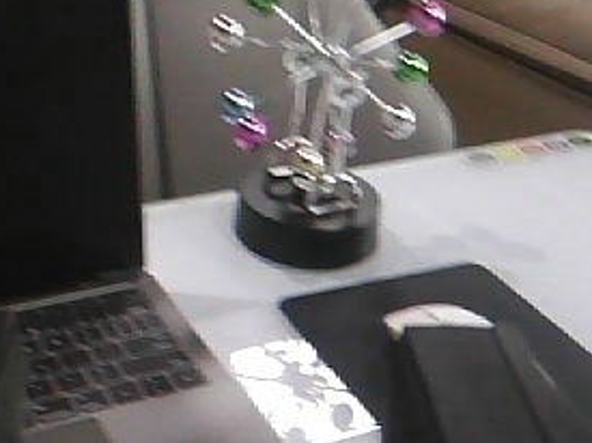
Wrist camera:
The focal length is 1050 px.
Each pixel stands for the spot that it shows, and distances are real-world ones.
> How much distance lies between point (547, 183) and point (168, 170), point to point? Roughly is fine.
34 cm
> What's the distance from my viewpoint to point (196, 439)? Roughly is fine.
55 cm
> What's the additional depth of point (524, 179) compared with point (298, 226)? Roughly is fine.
17 cm
